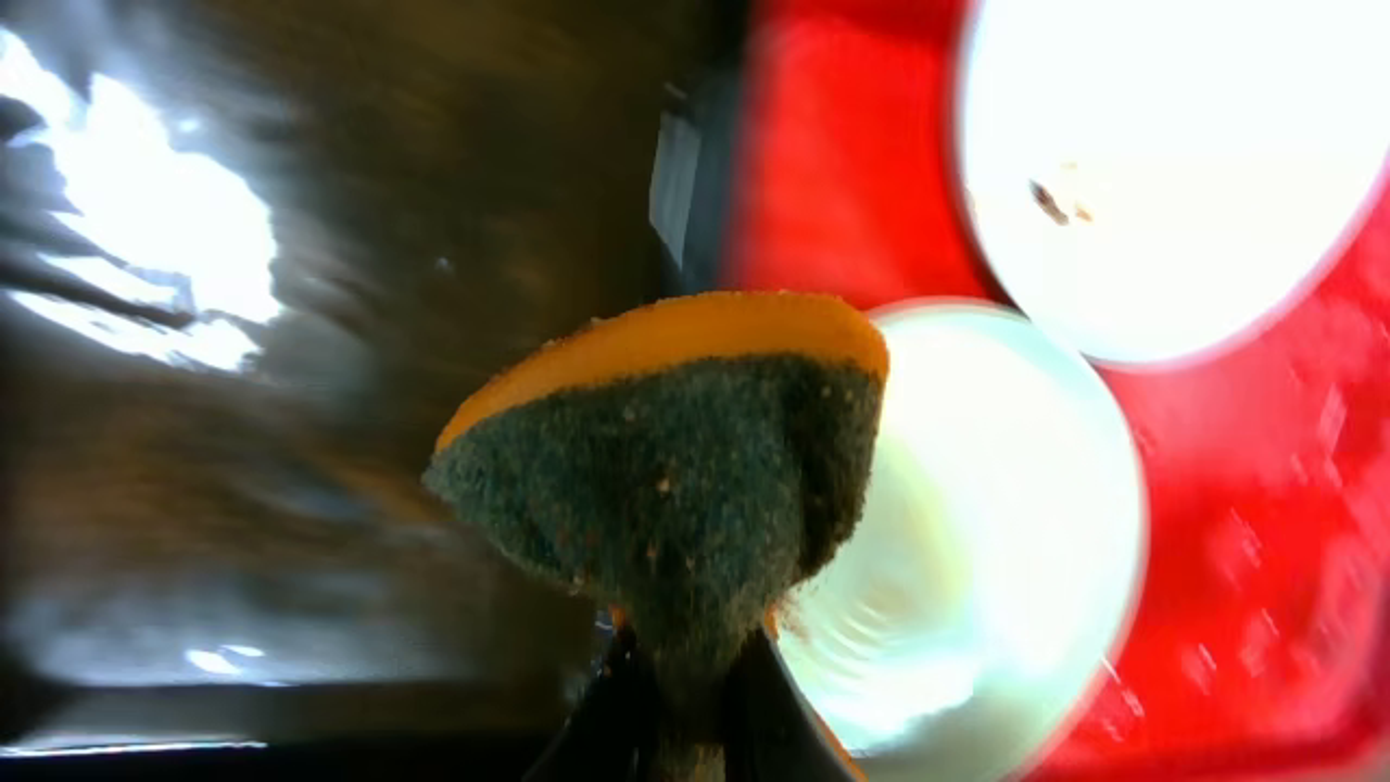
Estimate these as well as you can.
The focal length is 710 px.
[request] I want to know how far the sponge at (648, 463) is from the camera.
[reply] 77 mm
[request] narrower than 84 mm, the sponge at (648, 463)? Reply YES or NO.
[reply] YES
